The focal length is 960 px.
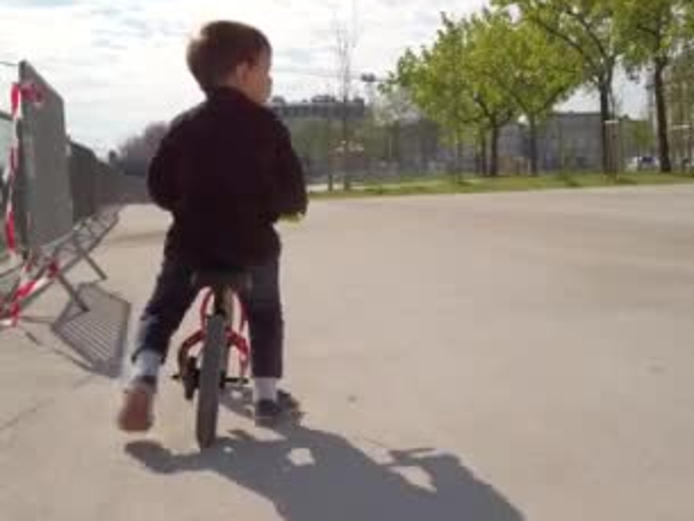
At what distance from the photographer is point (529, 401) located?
13.9 feet

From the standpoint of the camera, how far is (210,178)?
3.78m

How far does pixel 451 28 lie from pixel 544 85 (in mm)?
9638

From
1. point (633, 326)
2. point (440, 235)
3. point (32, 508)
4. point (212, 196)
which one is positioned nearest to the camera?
point (32, 508)

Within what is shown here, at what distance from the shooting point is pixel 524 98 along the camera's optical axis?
5203 centimetres

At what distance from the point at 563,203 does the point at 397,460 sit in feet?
65.8

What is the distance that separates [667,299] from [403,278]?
2802mm

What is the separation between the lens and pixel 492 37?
2010 inches

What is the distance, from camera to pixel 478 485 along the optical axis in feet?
10.4

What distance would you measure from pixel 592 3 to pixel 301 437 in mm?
41157

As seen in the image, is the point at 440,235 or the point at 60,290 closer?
the point at 60,290

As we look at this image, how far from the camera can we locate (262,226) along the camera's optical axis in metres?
3.87

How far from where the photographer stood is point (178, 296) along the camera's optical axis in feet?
12.9

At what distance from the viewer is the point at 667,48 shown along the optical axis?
39145 millimetres

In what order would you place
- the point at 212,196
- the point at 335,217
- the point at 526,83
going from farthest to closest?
the point at 526,83, the point at 335,217, the point at 212,196

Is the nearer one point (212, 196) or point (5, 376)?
point (212, 196)

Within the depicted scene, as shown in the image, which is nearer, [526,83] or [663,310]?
[663,310]

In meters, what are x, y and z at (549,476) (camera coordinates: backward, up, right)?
(-3.21, -0.71, 0.67)

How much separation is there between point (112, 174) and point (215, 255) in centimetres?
3580

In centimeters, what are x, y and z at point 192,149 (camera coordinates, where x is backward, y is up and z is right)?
(-382, 44, -61)

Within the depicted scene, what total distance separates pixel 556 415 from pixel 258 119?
172 cm

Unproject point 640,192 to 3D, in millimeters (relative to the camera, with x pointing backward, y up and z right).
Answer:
(-27374, 1955, 8397)

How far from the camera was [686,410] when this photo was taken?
3.98 m
